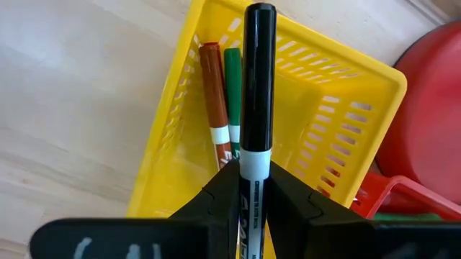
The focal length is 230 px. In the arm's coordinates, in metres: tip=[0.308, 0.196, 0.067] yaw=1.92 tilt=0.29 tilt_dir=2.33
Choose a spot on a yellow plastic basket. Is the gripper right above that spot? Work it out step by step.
Yellow plastic basket: pixel (338, 108)
Where the gripper would land: (232, 147)
Error right in the picture ~ 0.070 m
Error up in the picture ~ 0.023 m
Picture right, in the arm's axes = (cos(yaw), sin(yaw)) = (cos(1.92), sin(1.92)) = (-0.342, 0.940)
Picture up, in the arm's axes = (-sin(yaw), cos(yaw)) = (-0.940, -0.342)
Move = error right * picture right + error up * picture up = 0.070 * (-0.342, 0.940) + 0.023 * (-0.940, -0.342) = (-0.046, 0.058) m
New position = tip + move = (0.308, 0.196) + (-0.046, 0.058) = (0.262, 0.254) m
Distance to move = sqrt((-0.046)**2 + 0.058**2) = 0.074 m
Lined up (within 0.02 m)? 0.074 >= 0.02, so no
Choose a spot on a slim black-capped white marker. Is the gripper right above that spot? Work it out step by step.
Slim black-capped white marker: pixel (257, 93)
Where the gripper would land: (232, 147)
Error right in the picture ~ -0.009 m (measured in the arm's xy plane; from this camera angle, the point appears right of the landing spot)
Error up in the picture ~ 0.039 m
Picture right, in the arm's axes = (cos(yaw), sin(yaw)) = (cos(1.92), sin(1.92)) = (-0.342, 0.940)
Picture up, in the arm's axes = (-sin(yaw), cos(yaw)) = (-0.940, -0.342)
Move = error right * picture right + error up * picture up = -0.009 * (-0.342, 0.940) + 0.039 * (-0.940, -0.342) = (-0.034, -0.022) m
New position = tip + move = (0.308, 0.196) + (-0.034, -0.022) = (0.274, 0.174) m
Distance to move = sqrt((-0.034)**2 + (-0.022)**2) = 0.040 m
Lined up (within 0.02 m)? 0.040 >= 0.02, so no
